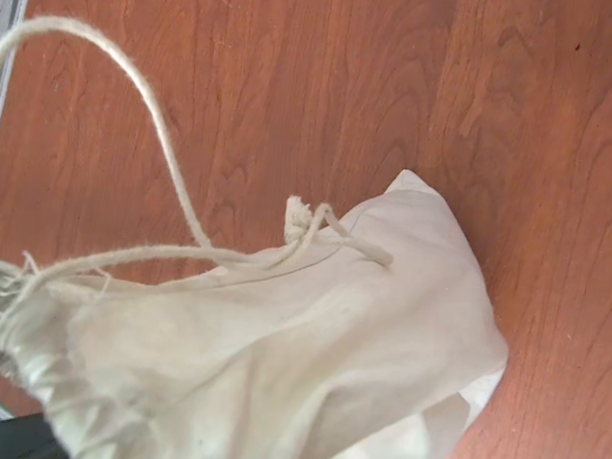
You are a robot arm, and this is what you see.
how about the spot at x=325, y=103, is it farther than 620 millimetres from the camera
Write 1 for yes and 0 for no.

0

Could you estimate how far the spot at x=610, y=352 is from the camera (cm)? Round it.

About 31 centimetres.

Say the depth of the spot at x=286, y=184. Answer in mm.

About 404 millimetres.

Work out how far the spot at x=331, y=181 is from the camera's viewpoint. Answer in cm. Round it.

About 39 centimetres.

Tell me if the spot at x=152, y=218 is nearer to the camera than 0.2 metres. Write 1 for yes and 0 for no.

0

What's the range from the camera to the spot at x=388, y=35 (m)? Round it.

About 0.38 metres.

